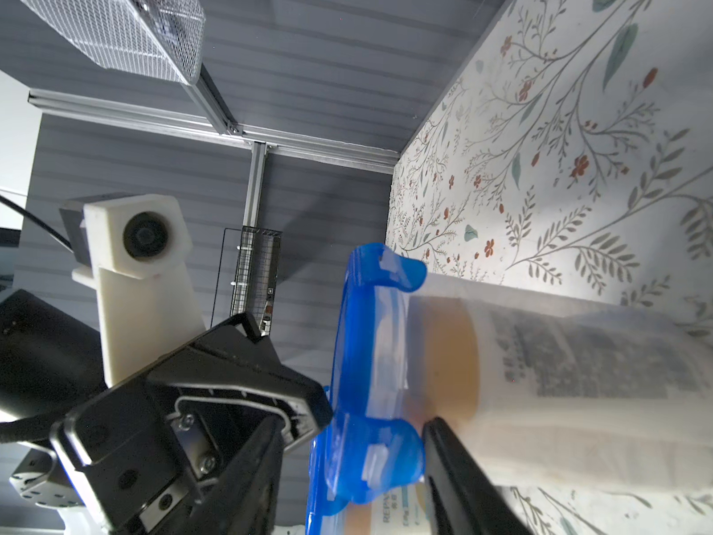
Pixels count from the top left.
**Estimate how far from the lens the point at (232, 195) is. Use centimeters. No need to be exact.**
80 cm

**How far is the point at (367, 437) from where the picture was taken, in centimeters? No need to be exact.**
8 cm

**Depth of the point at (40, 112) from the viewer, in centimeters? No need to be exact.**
73 cm

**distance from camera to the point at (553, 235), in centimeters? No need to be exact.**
22 cm

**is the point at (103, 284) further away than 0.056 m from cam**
Yep

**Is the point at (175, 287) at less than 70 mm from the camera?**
Nope

